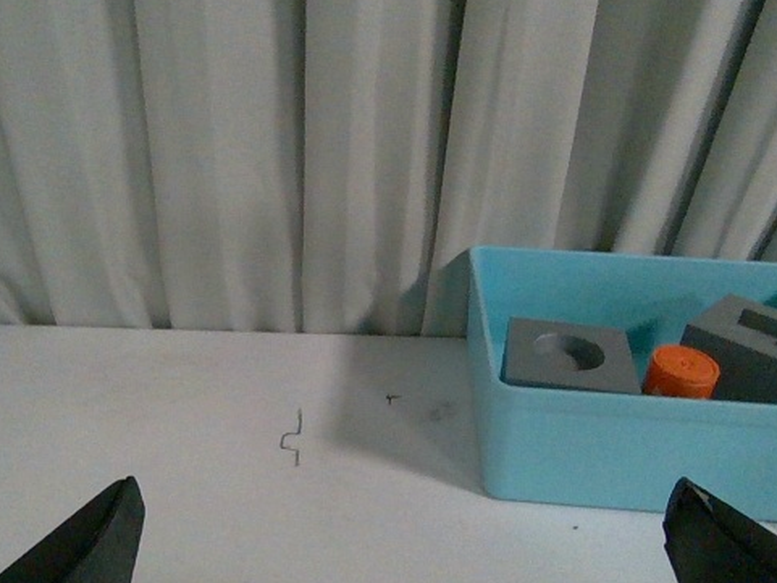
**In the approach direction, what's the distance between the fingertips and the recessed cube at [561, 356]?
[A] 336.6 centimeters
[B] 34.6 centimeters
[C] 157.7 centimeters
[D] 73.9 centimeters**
B

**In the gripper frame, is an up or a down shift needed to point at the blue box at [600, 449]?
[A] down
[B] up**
A

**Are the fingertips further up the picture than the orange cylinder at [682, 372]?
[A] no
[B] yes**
A

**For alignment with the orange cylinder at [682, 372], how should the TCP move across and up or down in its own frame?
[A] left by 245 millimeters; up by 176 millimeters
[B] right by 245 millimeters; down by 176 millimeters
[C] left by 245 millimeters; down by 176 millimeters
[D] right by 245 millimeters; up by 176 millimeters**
B

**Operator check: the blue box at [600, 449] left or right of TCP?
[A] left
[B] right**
B

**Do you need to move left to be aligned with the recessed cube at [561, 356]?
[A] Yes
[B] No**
B

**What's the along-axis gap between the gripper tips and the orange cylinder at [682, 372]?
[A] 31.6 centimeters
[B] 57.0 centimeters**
A

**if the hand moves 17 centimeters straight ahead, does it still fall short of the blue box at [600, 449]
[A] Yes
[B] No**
A

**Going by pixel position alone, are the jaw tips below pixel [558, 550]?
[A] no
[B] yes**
A

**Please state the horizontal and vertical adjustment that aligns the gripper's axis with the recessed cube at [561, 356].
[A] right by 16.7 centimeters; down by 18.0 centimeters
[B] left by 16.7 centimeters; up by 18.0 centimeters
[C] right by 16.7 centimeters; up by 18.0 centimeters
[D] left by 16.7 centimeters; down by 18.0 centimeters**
A

